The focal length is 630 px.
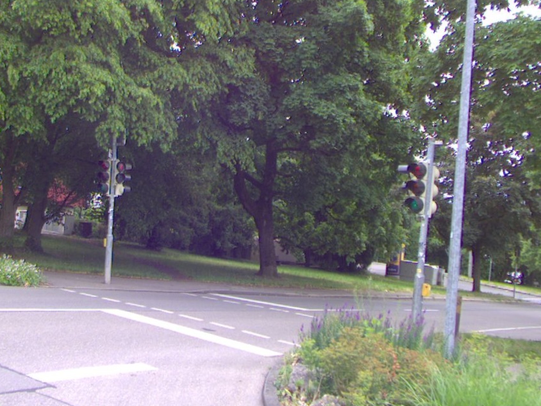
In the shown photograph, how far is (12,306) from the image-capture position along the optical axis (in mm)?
9157

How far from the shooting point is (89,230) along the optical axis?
139 feet

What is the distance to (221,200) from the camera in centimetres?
3428

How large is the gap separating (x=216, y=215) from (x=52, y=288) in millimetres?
31026

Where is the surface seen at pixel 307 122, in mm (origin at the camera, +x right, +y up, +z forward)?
(1246, 2762, 23101)

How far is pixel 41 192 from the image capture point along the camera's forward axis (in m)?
22.9

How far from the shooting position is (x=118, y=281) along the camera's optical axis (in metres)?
16.8

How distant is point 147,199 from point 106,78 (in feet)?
25.1

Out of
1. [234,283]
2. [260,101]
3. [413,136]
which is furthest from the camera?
[413,136]

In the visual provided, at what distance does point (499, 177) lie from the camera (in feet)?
130

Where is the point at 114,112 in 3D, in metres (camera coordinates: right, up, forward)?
(-3.67, 2.05, 14.56)

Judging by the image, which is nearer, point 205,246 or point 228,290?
point 228,290

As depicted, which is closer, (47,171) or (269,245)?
(47,171)

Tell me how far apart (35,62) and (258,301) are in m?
8.21

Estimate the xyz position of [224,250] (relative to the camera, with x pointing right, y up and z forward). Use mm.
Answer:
(-3259, -3145, 43396)

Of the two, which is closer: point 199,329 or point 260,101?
point 199,329

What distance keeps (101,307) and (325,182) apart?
14736 mm

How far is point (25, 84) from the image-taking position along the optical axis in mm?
14134

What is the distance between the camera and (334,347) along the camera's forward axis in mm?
6734

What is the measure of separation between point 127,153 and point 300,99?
5367mm

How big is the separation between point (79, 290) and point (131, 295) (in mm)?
1209

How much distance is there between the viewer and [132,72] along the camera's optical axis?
16.2 m

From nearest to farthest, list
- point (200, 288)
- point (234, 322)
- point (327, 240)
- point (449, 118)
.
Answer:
1. point (234, 322)
2. point (449, 118)
3. point (200, 288)
4. point (327, 240)
